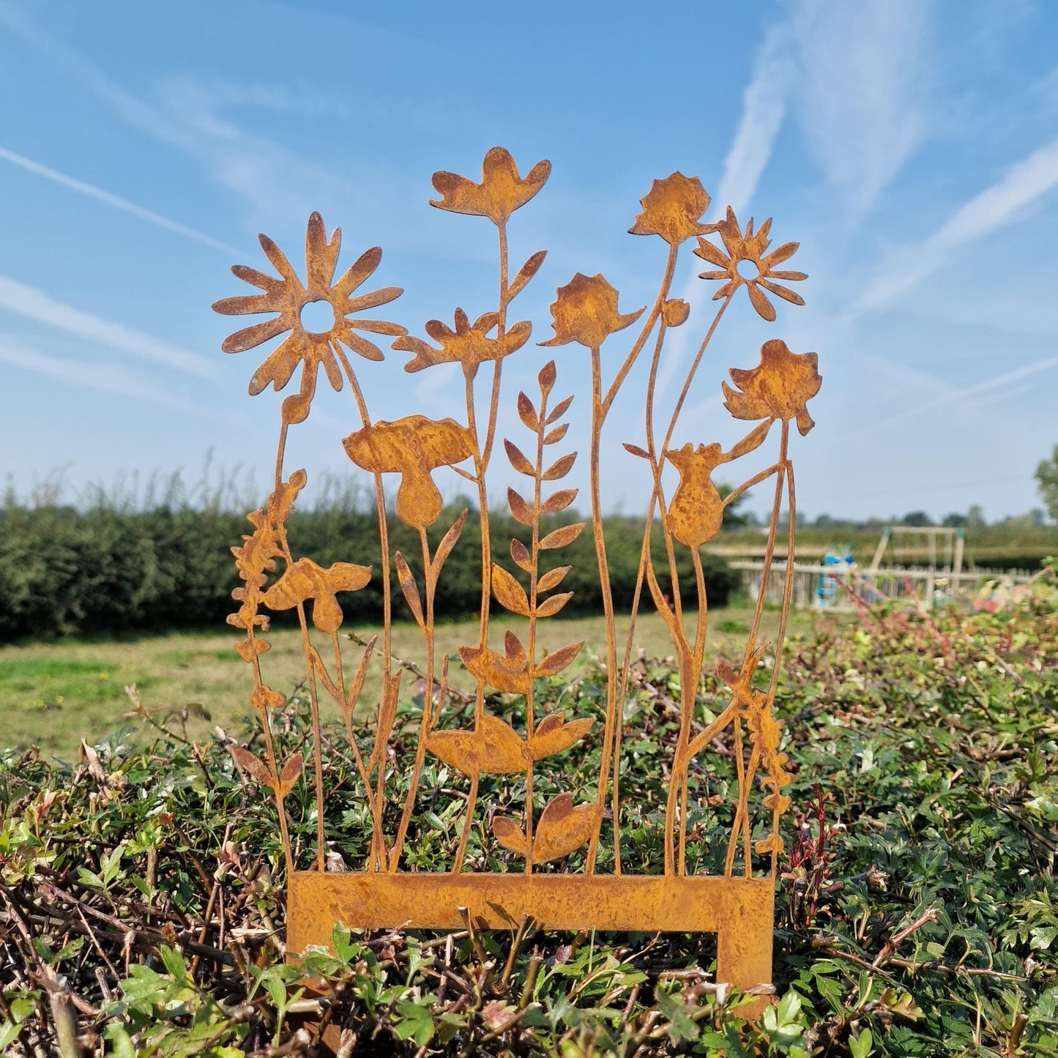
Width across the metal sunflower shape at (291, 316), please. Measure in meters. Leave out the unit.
0.13
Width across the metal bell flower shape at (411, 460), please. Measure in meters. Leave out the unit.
0.08
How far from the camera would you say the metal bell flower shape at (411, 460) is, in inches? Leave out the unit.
32
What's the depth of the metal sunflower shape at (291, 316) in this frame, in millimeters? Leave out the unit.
831
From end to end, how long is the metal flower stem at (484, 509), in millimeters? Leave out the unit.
449
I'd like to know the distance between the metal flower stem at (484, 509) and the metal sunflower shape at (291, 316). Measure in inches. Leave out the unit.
8
